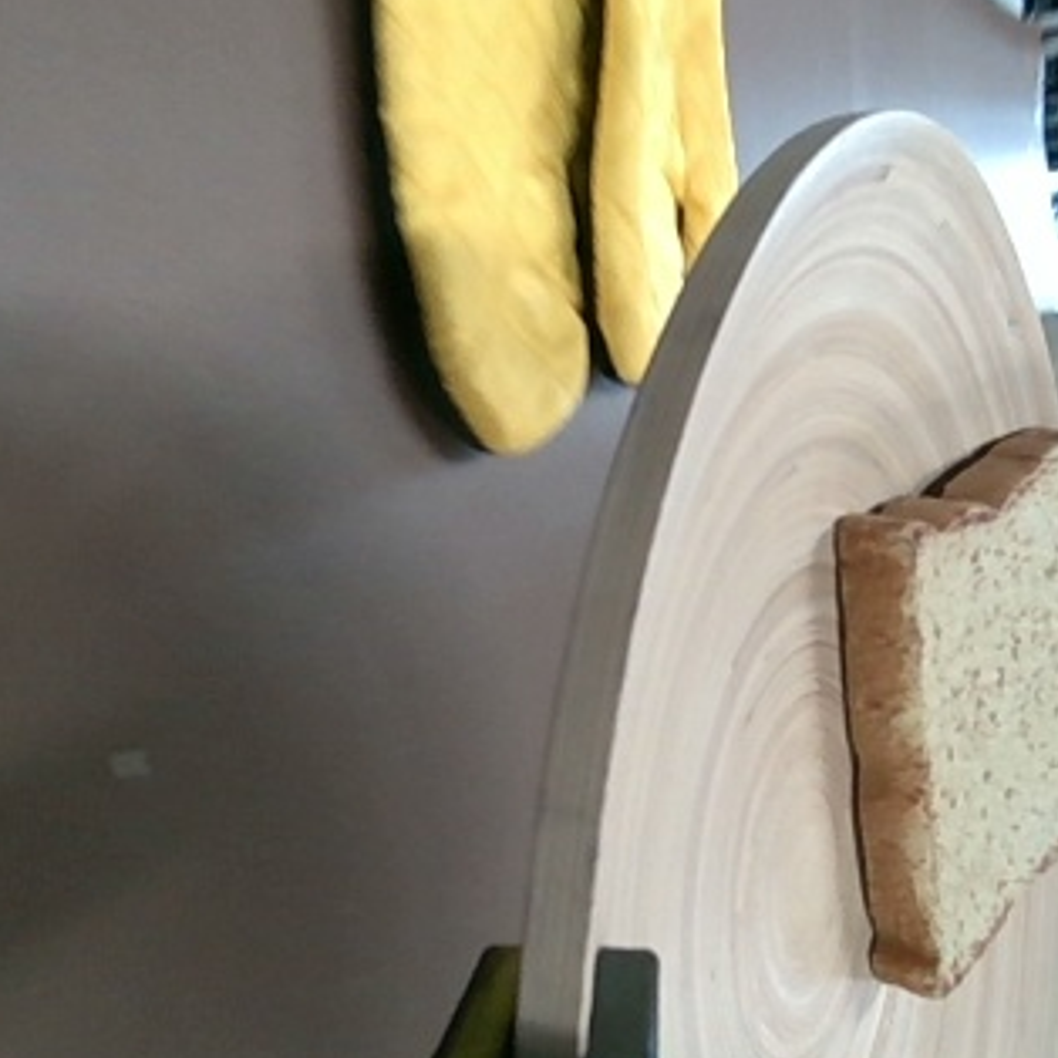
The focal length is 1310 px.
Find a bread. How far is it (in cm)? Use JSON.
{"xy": [1009, 601], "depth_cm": 28.4}
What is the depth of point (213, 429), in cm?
31.6
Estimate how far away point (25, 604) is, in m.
0.268
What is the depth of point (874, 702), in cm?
26.0
